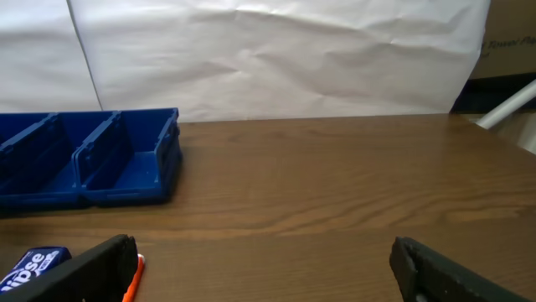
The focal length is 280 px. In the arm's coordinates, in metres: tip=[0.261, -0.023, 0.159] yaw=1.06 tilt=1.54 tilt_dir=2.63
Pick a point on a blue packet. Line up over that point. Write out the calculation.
Blue packet: at (34, 264)
Where the gripper would land: below the picture
Offset right in the picture ≈ -0.220 m
Offset up in the picture ≈ 0.094 m
Picture right, in the arm's axes = (cos(yaw), sin(yaw)) = (cos(1.06), sin(1.06)) = (0.489, 0.872)
Picture up, in the arm's axes = (-sin(yaw), cos(yaw)) = (-0.872, 0.489)
Move = offset right × picture right + offset up × picture up = -0.220 × (0.489, 0.872) + 0.094 × (-0.872, 0.489) = (-0.190, -0.146) m
Target = tip + move = (0.261, -0.023) + (-0.190, -0.146) = (0.071, -0.169) m
Distance to move = √((-0.190)² + (-0.146)²) = 0.240 m
Already lined up (within 0.02 m)? 0.240 ≥ 0.02, so no
